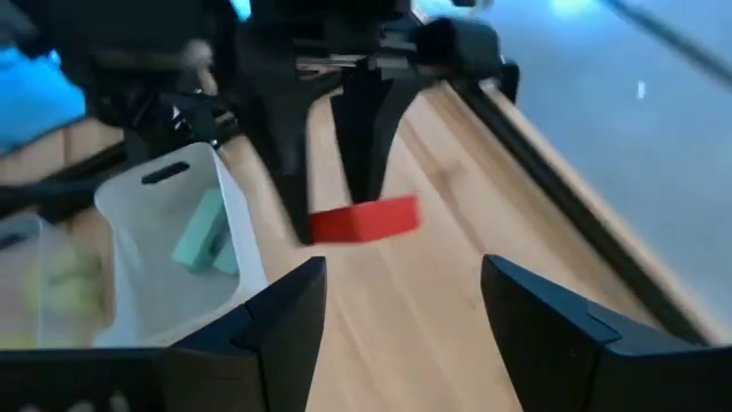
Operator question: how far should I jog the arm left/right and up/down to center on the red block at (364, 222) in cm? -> 1.4 centimeters to the left / 0.1 centimeters up
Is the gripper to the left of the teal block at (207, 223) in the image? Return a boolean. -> False
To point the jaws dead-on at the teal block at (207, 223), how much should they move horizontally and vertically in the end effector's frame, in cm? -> 20.2 centimeters to the left / 11.3 centimeters down
